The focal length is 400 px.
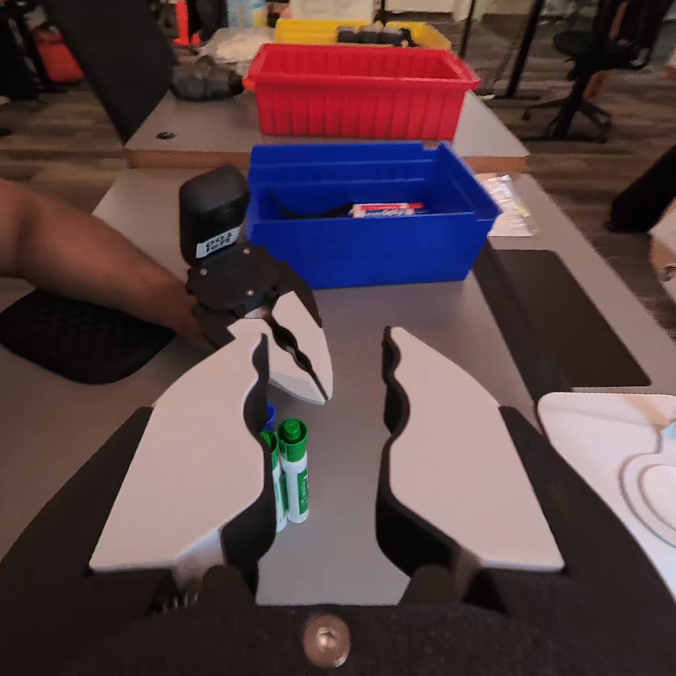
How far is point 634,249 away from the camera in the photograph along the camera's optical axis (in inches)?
81.59

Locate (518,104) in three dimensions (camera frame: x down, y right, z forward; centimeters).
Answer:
(-201.1, 156.9, 367.3)

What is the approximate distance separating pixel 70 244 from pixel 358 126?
0.590 meters

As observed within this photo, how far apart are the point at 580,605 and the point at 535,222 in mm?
704

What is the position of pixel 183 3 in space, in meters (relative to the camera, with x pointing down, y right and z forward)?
(-3.383, -1.582, 4.269)

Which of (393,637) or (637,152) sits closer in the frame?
(393,637)

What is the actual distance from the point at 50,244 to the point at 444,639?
1.676ft

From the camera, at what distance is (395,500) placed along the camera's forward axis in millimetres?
70

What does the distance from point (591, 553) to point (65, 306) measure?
52.0 cm

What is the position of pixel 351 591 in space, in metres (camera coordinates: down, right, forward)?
(0.179, 0.009, 0.272)

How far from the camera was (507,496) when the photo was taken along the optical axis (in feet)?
0.234

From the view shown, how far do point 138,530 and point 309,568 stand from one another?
0.257 meters

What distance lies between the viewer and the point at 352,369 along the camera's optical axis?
0.421 meters

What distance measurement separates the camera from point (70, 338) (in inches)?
16.03

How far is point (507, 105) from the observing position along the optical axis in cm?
364.0

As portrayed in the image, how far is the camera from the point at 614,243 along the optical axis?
6.930 ft

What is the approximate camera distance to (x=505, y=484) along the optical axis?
0.074 m

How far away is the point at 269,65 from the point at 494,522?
1.093 meters

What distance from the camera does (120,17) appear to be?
3.433 feet
